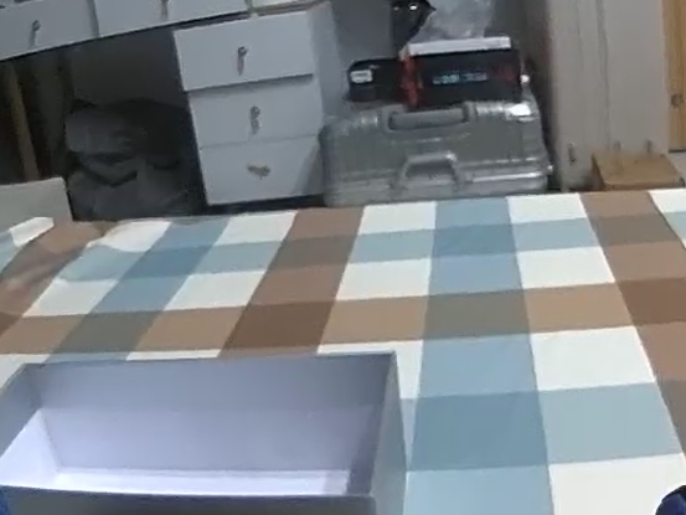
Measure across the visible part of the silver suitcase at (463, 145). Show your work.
True size ≈ 46.3 cm
Endpoints: (324, 158), (544, 138)
Size in pixels = √((544 − 324)² + (158 − 138)²) = 221 px
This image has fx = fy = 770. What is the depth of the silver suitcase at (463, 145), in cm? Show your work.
Distance = focal length × true size ÷ size in pixels = 770 × 46.3 ÷ 221 = 161.3 cm
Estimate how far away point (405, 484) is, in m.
0.328
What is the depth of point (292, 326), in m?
0.495
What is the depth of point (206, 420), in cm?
34.3
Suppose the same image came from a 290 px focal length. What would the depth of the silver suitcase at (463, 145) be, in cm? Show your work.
Distance = focal length × true size ÷ size in pixels = 290 × 46.3 ÷ 221 = 60.8 cm
